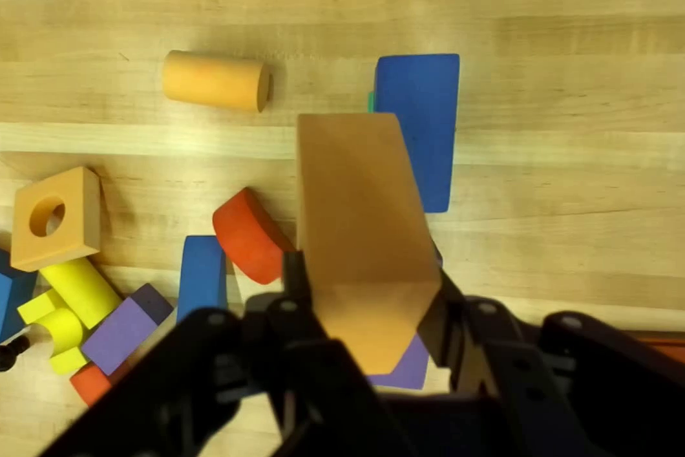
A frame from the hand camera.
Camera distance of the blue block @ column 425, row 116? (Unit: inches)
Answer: 8.7 inches.
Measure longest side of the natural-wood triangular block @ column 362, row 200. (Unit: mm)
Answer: 94 millimeters.
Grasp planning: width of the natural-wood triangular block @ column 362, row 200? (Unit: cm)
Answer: 3.8 centimeters.
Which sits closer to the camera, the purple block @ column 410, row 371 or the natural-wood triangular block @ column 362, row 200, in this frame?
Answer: The natural-wood triangular block.
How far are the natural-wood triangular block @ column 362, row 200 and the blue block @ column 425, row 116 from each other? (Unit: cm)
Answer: 9.6 centimeters.
